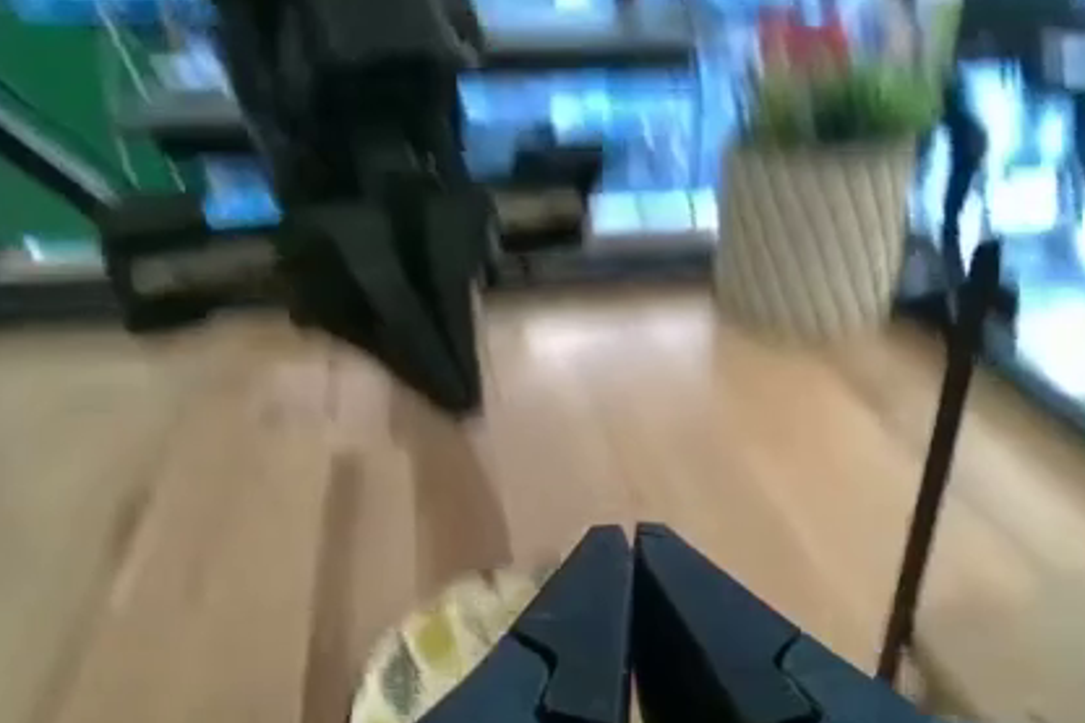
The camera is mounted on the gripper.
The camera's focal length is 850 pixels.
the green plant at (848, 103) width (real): 0.05 metres
